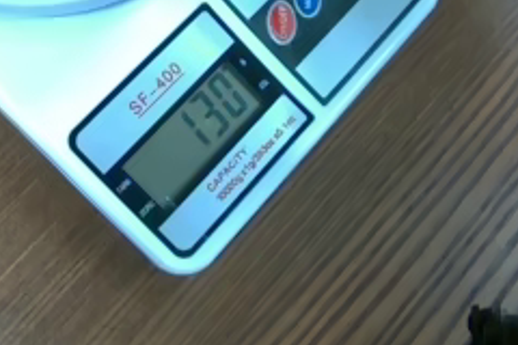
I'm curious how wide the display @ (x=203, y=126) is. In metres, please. 0.021 metres.
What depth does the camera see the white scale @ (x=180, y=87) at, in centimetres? 23.6 centimetres.
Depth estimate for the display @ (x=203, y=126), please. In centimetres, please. 23.6 centimetres.
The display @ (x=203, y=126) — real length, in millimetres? 50 millimetres.
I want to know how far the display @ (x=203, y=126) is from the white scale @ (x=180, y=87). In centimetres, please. 1.5 centimetres.
